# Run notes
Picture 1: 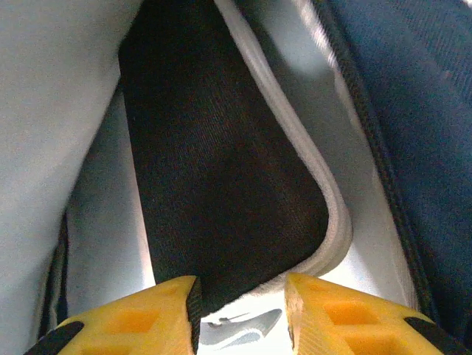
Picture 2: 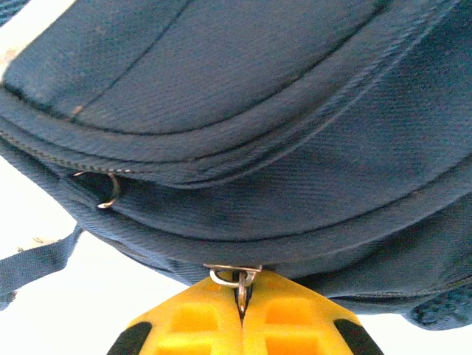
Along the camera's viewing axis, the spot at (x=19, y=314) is 217 mm out.
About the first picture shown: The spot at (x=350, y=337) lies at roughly 58 mm from the camera.
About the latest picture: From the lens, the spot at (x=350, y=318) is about 63 mm away.
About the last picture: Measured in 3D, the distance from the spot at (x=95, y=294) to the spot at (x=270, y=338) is 193 mm.
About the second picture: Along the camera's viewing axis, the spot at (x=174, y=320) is 64 mm out.
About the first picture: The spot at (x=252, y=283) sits 94 mm from the camera.
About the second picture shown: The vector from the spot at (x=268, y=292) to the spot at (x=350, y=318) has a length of 21 mm.
